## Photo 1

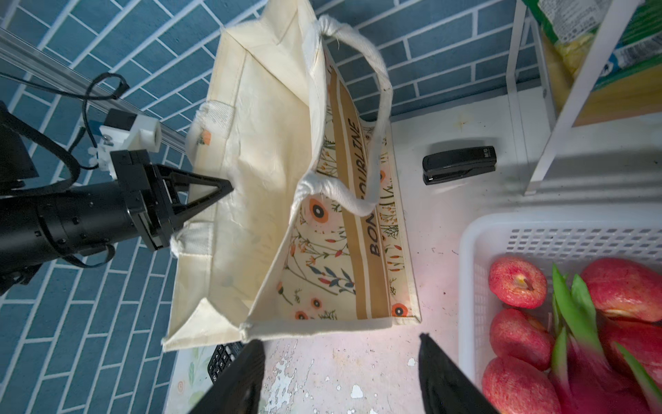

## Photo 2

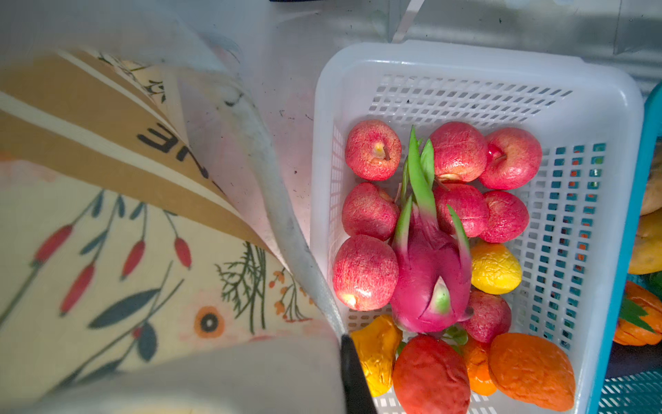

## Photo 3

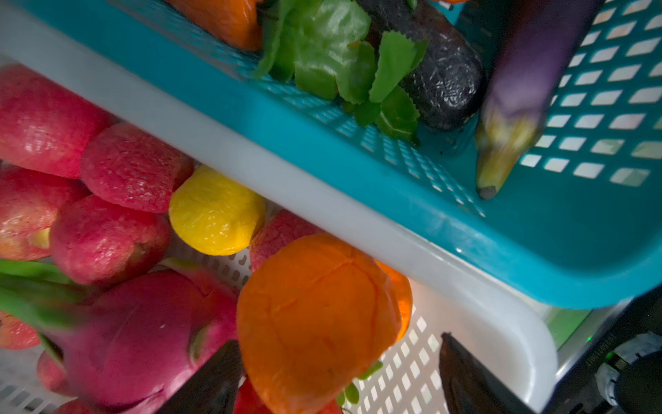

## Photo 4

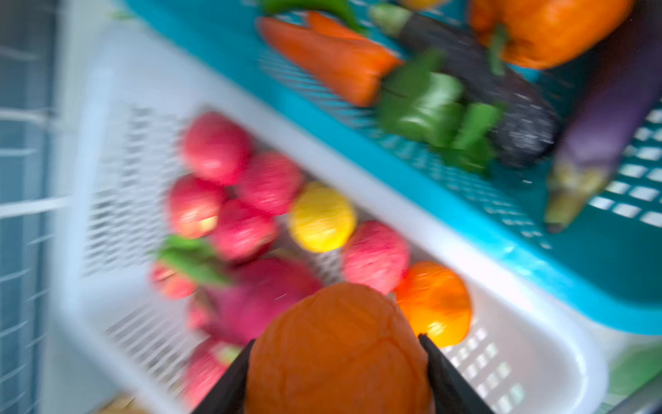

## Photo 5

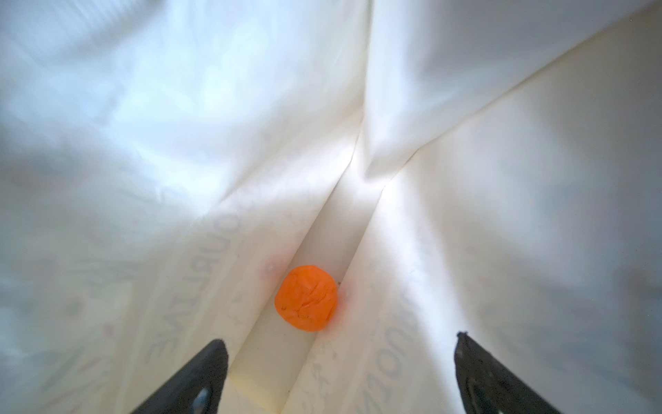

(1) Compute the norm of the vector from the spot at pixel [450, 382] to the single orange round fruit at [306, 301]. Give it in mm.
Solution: 153 millimeters
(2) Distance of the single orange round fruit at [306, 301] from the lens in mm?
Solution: 250 millimeters
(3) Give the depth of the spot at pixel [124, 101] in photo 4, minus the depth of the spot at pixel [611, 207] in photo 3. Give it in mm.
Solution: 85 millimeters
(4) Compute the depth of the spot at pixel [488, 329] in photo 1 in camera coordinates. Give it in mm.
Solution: 283 millimeters
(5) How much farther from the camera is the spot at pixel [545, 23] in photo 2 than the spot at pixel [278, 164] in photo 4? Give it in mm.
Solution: 84 millimeters
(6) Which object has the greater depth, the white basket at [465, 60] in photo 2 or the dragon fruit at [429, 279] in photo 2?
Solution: The dragon fruit
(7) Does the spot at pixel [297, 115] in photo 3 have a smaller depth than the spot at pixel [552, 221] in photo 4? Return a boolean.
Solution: True
